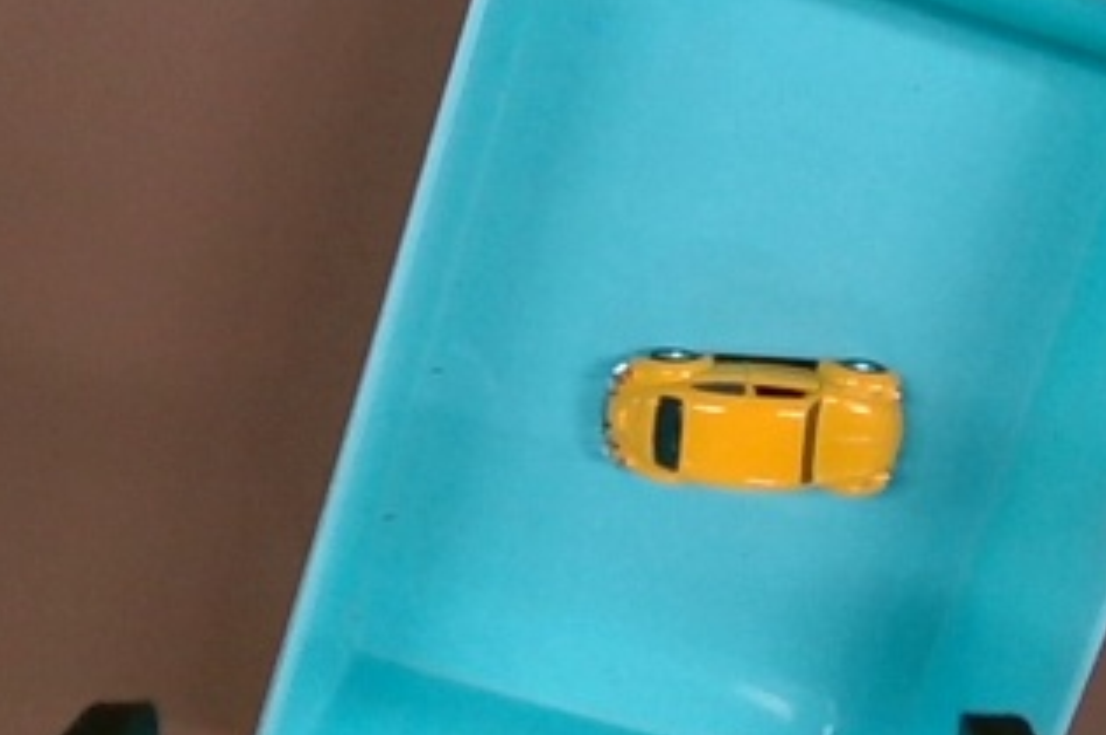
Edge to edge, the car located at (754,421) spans 4.6 centimetres.
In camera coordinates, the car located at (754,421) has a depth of 46.5 centimetres.
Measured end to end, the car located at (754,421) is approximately 10.6 centimetres.
